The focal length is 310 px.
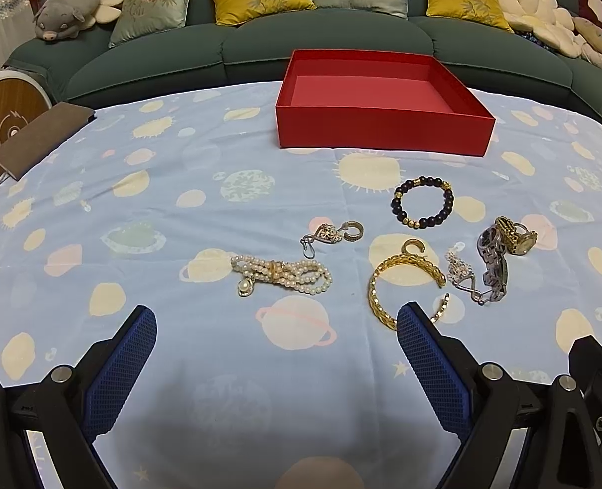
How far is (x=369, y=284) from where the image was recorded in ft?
0.68

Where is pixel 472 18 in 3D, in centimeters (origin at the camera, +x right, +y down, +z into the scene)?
(77.1, -94.7, 90.8)

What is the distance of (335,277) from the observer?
0.21 m

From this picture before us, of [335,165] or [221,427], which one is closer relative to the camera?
[221,427]

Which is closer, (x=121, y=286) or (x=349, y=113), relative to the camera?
(x=121, y=286)

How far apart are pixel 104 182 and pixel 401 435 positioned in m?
0.38

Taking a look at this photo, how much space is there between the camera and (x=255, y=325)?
19.2 cm

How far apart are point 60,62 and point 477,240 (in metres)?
1.49

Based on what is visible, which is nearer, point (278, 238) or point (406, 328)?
point (406, 328)

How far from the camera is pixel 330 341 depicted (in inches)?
7.21

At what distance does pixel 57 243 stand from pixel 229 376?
233 mm

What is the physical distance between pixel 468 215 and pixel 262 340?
0.20 m

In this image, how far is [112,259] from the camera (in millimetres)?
231

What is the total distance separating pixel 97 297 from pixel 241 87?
1.297ft

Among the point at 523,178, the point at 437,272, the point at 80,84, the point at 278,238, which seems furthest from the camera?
the point at 80,84

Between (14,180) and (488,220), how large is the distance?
26.26 inches

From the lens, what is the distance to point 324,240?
0.772 ft

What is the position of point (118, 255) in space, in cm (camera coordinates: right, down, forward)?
(-15.7, 1.2, 23.3)

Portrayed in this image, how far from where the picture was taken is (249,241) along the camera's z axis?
0.788ft

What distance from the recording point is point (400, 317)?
0.12m

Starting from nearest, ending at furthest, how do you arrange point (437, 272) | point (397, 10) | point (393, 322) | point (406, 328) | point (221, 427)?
point (406, 328) < point (221, 427) < point (393, 322) < point (437, 272) < point (397, 10)

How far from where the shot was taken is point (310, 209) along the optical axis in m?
0.26

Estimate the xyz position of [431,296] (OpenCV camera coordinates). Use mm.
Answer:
(90, 37, 199)
